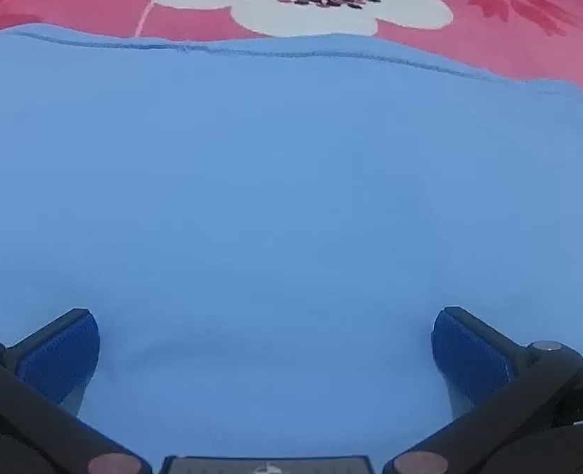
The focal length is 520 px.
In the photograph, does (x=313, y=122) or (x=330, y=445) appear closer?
(x=330, y=445)

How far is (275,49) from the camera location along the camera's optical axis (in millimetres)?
269

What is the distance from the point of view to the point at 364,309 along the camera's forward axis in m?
0.158

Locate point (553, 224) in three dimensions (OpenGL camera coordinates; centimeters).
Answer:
(10.1, 0.3, -18.6)

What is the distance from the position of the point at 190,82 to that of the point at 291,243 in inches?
4.52

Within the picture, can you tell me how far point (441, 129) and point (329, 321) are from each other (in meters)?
0.116

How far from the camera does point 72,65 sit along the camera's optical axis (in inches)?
10.11

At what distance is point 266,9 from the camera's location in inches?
13.59

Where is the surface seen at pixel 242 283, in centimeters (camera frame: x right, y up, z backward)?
(-1.5, -1.4, -16.4)

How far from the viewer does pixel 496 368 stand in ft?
0.335

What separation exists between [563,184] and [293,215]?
0.118 m

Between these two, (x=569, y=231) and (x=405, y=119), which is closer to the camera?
(x=569, y=231)

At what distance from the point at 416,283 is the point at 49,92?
19.6 cm

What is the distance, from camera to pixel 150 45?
273 mm

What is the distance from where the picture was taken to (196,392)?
0.449ft

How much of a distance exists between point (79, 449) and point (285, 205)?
0.441 ft

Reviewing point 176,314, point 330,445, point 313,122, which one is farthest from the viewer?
point 313,122

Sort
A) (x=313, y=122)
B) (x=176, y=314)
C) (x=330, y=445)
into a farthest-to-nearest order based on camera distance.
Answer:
1. (x=313, y=122)
2. (x=176, y=314)
3. (x=330, y=445)

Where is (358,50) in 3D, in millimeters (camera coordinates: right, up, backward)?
(36, 98, -266)

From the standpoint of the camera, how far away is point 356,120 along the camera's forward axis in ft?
0.743

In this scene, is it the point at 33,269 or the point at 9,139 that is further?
the point at 9,139

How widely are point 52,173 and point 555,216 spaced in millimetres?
201

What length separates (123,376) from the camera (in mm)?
138
